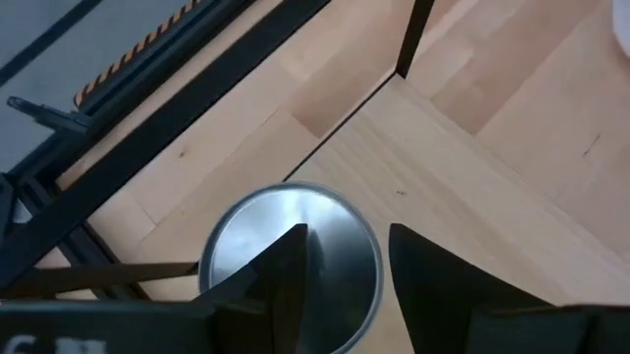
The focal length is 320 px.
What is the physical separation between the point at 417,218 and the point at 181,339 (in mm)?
196

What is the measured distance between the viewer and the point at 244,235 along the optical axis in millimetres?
124

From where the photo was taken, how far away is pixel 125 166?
0.285ft

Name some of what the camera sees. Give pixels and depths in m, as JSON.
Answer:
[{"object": "can", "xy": [250, 241], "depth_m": 0.123}]

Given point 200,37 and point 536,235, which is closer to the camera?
point 536,235

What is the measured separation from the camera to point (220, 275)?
120mm

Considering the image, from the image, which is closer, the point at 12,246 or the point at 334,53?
the point at 12,246

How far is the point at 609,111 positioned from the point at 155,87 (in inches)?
15.76

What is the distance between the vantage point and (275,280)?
0.217 ft

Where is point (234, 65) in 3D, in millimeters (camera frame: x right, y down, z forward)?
(-24, -33, 92)

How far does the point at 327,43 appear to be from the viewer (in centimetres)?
29.8

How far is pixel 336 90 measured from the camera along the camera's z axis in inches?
11.26

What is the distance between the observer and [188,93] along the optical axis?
9.0cm

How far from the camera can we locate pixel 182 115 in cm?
8.9

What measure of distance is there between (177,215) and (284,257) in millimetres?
220

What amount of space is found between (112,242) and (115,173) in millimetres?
221

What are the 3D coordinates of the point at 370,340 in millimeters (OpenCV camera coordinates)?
(33, 101, 200)

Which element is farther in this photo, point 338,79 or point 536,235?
point 338,79
